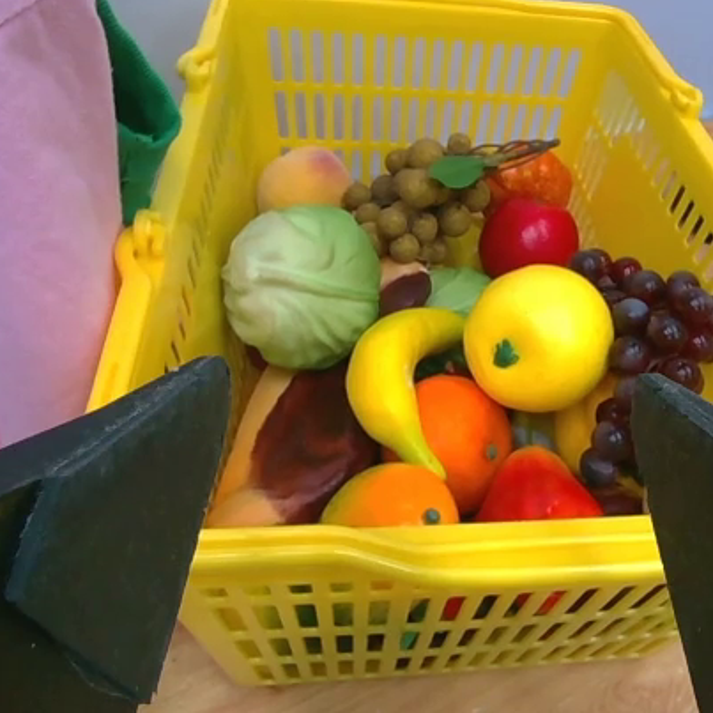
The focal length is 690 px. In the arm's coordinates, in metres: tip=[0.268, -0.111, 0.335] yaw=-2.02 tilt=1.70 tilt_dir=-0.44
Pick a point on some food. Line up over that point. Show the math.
Food: at (303, 266)
Spot straight below the gripper: (397, 569)
Offset right in the picture ≈ -0.057 m
Offset up in the picture ≈ 0.189 m
Picture right, in the arm's axes = (cos(yaw), sin(yaw)) = (cos(-2.02), sin(-2.02)) = (-0.434, -0.901)
Picture up, in the arm's axes = (-sin(yaw), cos(yaw)) = (0.901, -0.434)
Move = offset right × picture right + offset up × picture up = -0.057 × (-0.434, -0.901) + 0.189 × (0.901, -0.434) = (0.195, -0.031) m
Target = tip + move = (0.268, -0.111) + (0.195, -0.031) = (0.463, -0.142) m
Length of the move = √(0.195² + (-0.031)²) = 0.197 m
Lined up before moving (within 0.02 m)? 0.197 ≥ 0.02, so no
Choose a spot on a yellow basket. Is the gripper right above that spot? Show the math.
Yellow basket: at (354, 68)
Spot straight below the gripper: (397, 569)
Offset right in the picture ≈ -0.052 m
Offset up in the picture ≈ 0.426 m
Picture right, in the arm's axes = (cos(yaw), sin(yaw)) = (cos(-2.02), sin(-2.02)) = (-0.434, -0.901)
Picture up, in the arm's axes = (-sin(yaw), cos(yaw)) = (0.901, -0.434)
Move = offset right × picture right + offset up × picture up = -0.052 × (-0.434, -0.901) + 0.426 × (0.901, -0.434) = (0.406, -0.138) m
Target = tip + move = (0.268, -0.111) + (0.406, -0.138) = (0.674, -0.249) m
Length of the move = √(0.406² + (-0.138)²) = 0.429 m
Lined up (within 0.02 m)? 0.429 ≥ 0.02, so no
